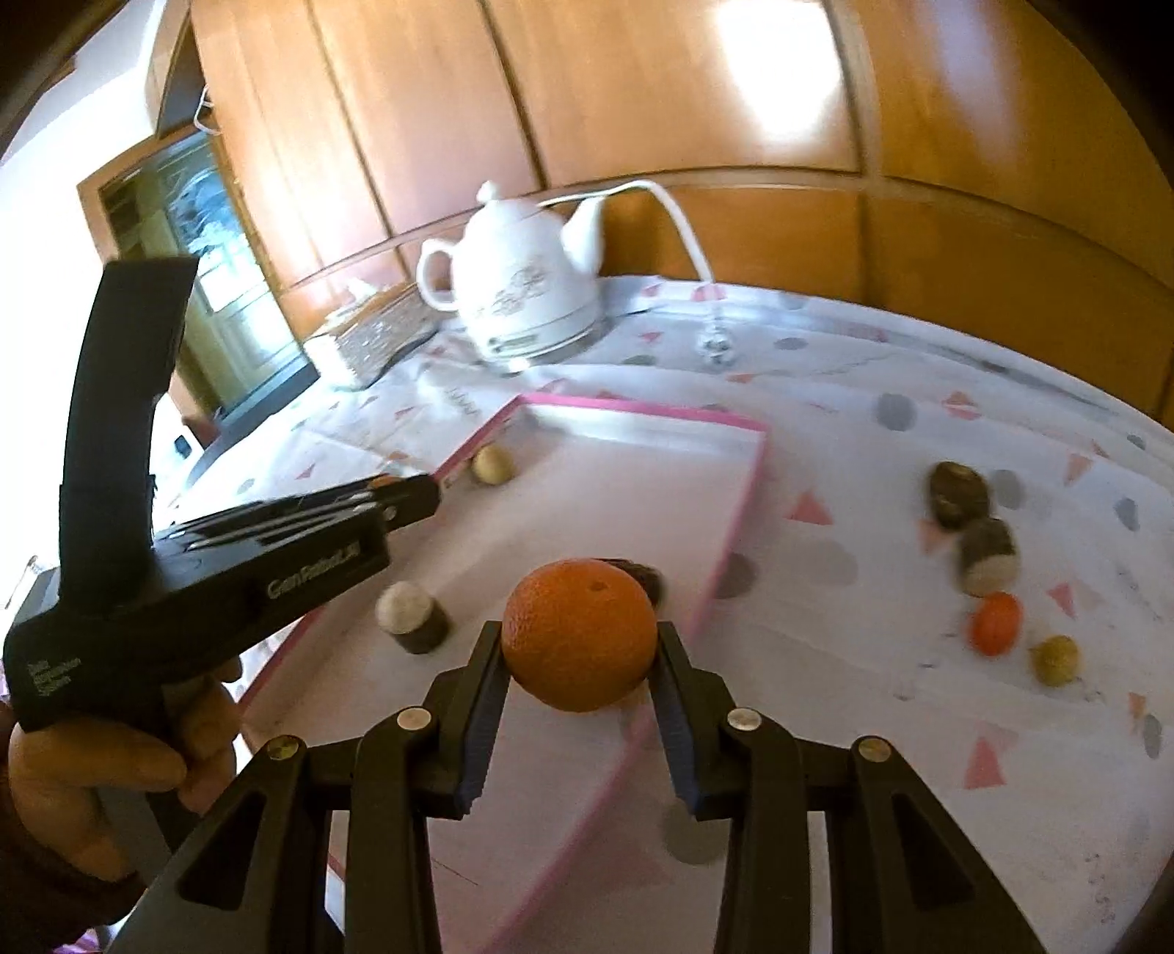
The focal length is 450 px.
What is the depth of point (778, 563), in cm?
20.8
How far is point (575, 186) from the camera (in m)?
0.436
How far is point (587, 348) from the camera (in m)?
0.440
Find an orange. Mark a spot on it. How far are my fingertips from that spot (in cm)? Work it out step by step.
Where the fingertips would meet: pixel (579, 637), depth ≈ 12.9 cm
Orange: pixel (579, 635), depth ≈ 9.6 cm
Ahead = object depth - fingertip depth = 9.6 - 12.9 = -3.3 cm
Right of the fingertips ≈ 0.0 cm
Down from the fingertips ≈ -1.0 cm
Straight-line distance = sqrt(ahead^2 + right^2 + down^2) = sqrt((-3.3)^2 + 0.0^2 + (-1.0)^2) = 3.4 cm
